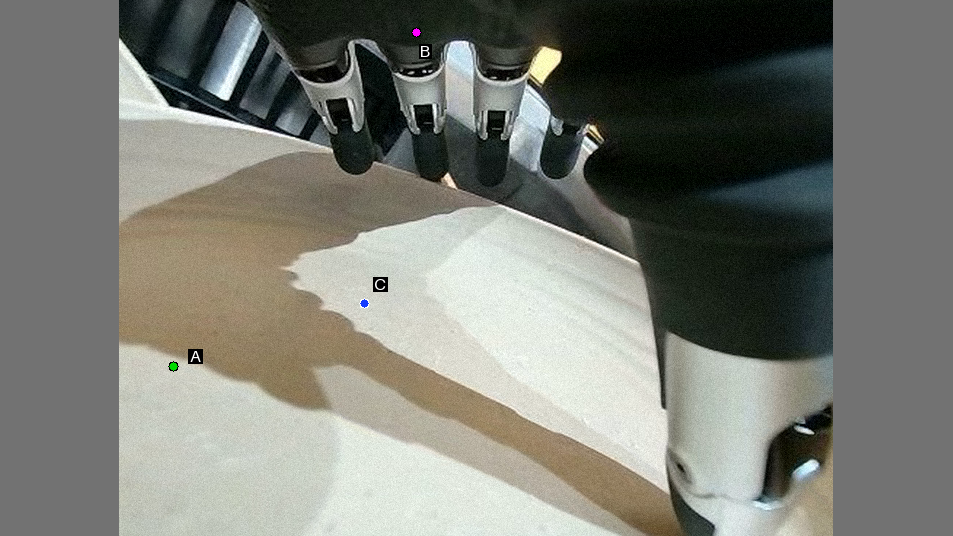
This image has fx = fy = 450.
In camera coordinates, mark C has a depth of one hundred thirty-one millimetres.
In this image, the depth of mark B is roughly eighty-four millimetres.
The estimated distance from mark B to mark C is seventy-four millimetres.
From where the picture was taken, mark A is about eighty-four millimetres away.
